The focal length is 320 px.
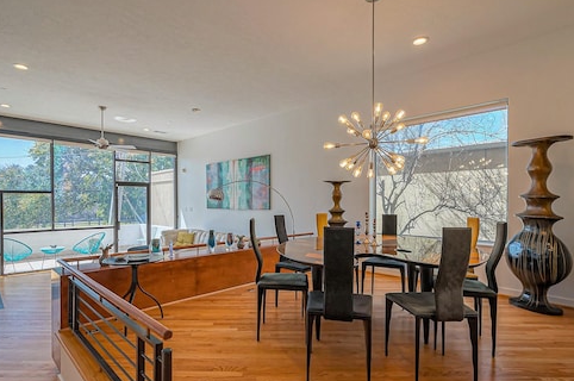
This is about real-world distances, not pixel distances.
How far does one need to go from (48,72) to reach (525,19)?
5.64 metres

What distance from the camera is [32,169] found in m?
6.36

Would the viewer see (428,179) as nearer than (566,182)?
No

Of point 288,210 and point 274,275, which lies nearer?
point 274,275

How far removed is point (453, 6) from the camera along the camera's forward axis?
3.11 meters

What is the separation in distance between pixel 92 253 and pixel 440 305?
687 cm

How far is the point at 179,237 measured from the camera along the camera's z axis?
735 centimetres

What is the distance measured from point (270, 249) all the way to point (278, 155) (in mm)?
2283

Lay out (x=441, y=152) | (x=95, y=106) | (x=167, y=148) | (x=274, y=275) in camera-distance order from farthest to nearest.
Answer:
(x=167, y=148)
(x=95, y=106)
(x=441, y=152)
(x=274, y=275)

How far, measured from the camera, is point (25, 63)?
13.0 ft

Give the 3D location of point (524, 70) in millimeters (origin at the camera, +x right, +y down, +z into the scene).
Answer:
(2710, -1365, 3933)

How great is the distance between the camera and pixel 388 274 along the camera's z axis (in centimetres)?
510

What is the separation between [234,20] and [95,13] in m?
1.27

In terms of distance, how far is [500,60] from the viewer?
4087mm

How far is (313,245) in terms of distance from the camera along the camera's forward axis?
11.1 ft

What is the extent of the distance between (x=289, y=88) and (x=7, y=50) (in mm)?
3611

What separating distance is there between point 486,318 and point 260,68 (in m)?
3.91

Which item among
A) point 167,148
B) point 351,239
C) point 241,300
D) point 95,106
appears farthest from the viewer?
point 167,148

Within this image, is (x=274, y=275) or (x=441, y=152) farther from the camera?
(x=441, y=152)

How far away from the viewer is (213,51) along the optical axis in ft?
12.6

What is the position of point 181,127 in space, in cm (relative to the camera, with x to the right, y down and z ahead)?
(-252, -147, 762)

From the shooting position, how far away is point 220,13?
3.06 meters

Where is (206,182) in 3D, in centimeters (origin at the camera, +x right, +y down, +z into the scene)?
(-209, -19, 826)
